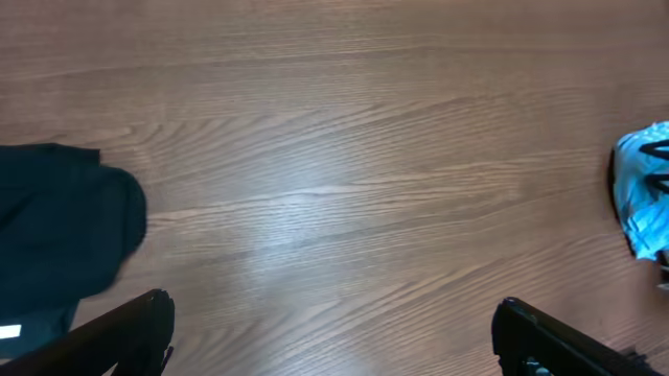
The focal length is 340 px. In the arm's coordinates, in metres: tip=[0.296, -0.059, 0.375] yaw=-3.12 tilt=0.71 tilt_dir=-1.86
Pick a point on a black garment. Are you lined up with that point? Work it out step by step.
Black garment: at (58, 230)
Spot straight below the gripper: (261, 271)
Gap right in the image ≈ -0.219 m
Gap up in the image ≈ 0.042 m
Image right, in the arm's axes = (cos(yaw), sin(yaw)) = (cos(-3.12), sin(-3.12)) = (-1.000, -0.022)
Image up, in the arm's axes = (-sin(yaw), cos(yaw)) = (0.022, -1.000)
Move = gap right · image right + gap up · image up = -0.219 · (-1.000, -0.022) + 0.042 · (0.022, -1.000) = (0.220, -0.037) m
New position = tip + move = (0.296, -0.059) + (0.220, -0.037) = (0.516, -0.096) m
Length of the move = √(0.220² + (-0.037)²) = 0.223 m
Lined up (within 0.02 m)? 0.223 ≥ 0.02, so no
